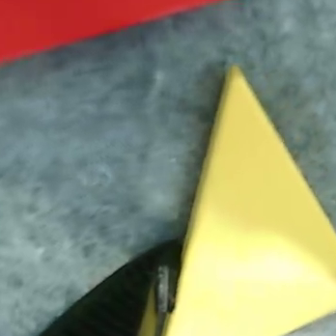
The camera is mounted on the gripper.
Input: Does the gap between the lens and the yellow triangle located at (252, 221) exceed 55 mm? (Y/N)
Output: Y
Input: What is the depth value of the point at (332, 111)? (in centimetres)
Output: about 9.5 cm
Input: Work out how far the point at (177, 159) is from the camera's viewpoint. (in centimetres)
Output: about 10.6 cm
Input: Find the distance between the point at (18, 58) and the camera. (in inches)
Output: about 3.9 in
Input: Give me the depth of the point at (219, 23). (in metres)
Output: about 0.091 m
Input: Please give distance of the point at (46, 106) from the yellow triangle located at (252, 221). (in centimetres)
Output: about 5.4 cm
